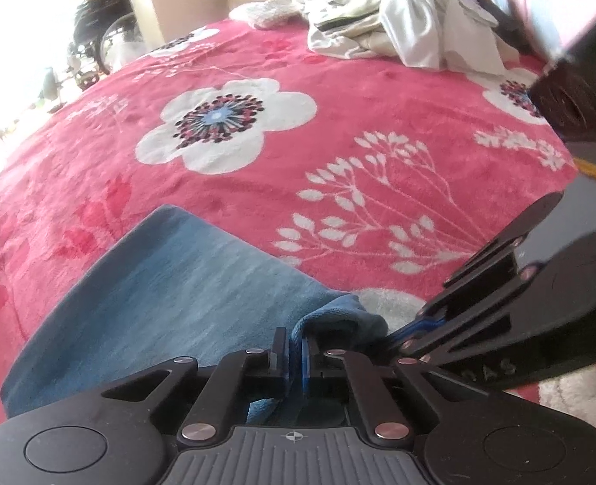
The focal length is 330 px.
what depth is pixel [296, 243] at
255 mm

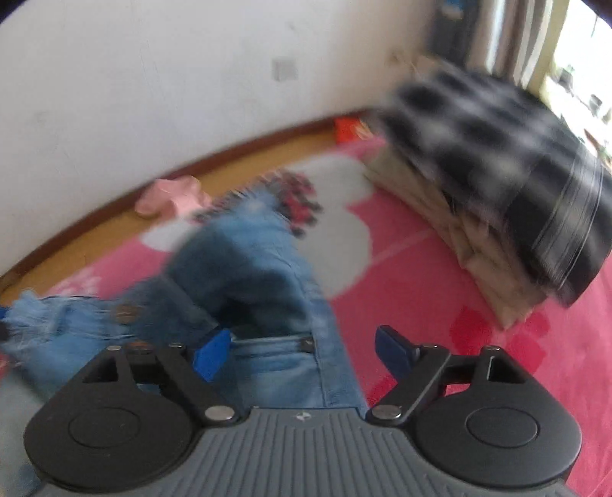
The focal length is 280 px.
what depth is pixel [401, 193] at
262 mm

